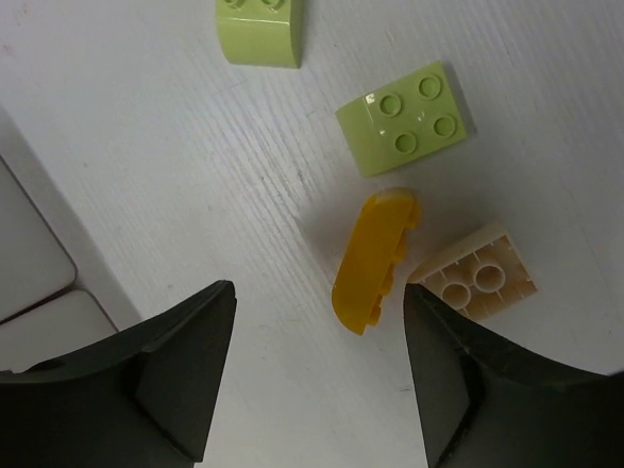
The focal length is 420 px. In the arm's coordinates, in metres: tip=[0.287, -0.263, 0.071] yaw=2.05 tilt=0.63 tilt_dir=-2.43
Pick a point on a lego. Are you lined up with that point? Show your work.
Lego: at (376, 247)
Spot straight below the gripper: (342, 248)
Error right in the image: about 0.018 m
Error up in the image: about 0.010 m
Image right, in the arm's axes = (cos(yaw), sin(yaw)) = (cos(2.05), sin(2.05)) = (-0.461, 0.887)
Image up, in the arm's axes = (-sin(yaw), cos(yaw)) = (-0.887, -0.461)
Move = error right * image right + error up * image up = 0.018 * (-0.461, 0.887) + 0.010 * (-0.887, -0.461) = (-0.017, 0.011) m
Target = tip + move = (0.287, -0.263) + (-0.017, 0.011) = (0.270, -0.252) m
Distance to move = sqrt((-0.017)^2 + 0.011^2) = 0.02025 m
Lined up (within 0.02 m)? 0.02025 >= 0.02, so no
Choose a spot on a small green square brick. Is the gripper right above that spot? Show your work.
Small green square brick: at (407, 119)
Spot straight below the gripper: (342, 248)
Error right in the image: about 0.029 m
Error up in the image: about 0.060 m
Image right, in the arm's axes = (cos(yaw), sin(yaw)) = (cos(2.05), sin(2.05)) = (-0.461, 0.887)
Image up, in the arm's axes = (-sin(yaw), cos(yaw)) = (-0.887, -0.461)
Move = error right * image right + error up * image up = 0.029 * (-0.461, 0.887) + 0.060 * (-0.887, -0.461) = (-0.067, -0.002) m
Target = tip + move = (0.287, -0.263) + (-0.067, -0.002) = (0.220, -0.265) m
Distance to move = sqrt((-0.067)^2 + (-0.002)^2) = 0.067 m
Lined up (within 0.02 m)? 0.067 >= 0.02, so no
